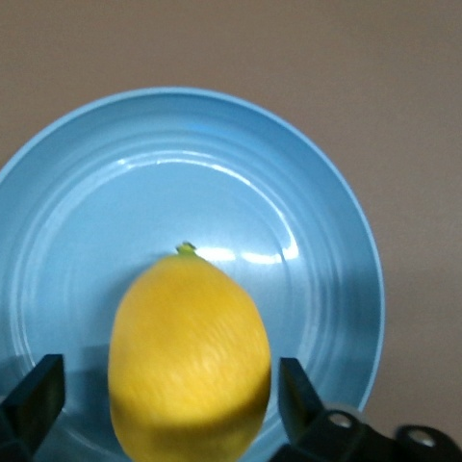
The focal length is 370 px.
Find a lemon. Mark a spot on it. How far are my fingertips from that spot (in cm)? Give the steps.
Where the fingertips would meet: pixel (172, 376), depth ≈ 16.4 cm
Lemon: pixel (189, 357), depth ≈ 12.7 cm
Ahead = object depth - fingertip depth = 12.7 - 16.4 = -3.7 cm
Right of the fingertips ≈ 0.8 cm
Down from the fingertips ≈ -2.1 cm
Distance = sqrt(ahead^2 + right^2 + down^2) = sqrt((-3.7)^2 + 0.8^2 + (-2.1)^2) = 4.3 cm
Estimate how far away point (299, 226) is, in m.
0.20
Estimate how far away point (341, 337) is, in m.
0.20
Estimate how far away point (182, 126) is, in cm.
18.9
